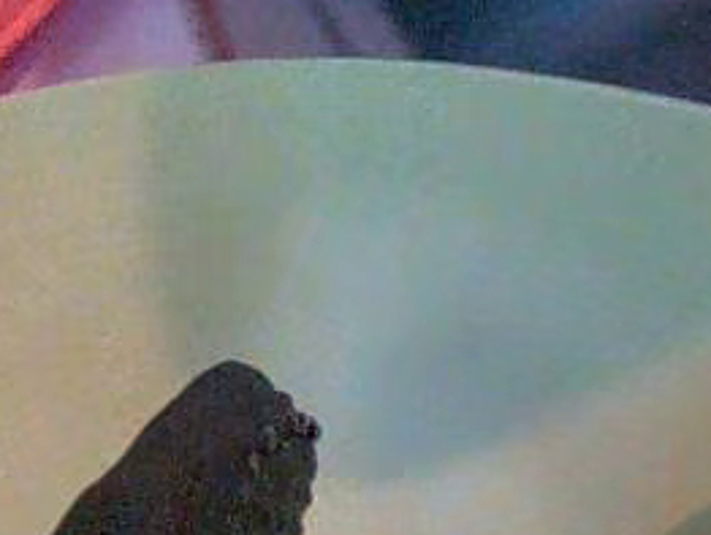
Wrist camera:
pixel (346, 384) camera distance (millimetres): 135
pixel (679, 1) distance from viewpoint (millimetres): 449
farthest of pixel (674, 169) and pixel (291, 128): pixel (291, 128)
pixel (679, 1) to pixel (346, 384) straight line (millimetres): 363
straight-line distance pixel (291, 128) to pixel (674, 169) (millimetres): 51
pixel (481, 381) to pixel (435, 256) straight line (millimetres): 17
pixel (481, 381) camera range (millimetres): 128
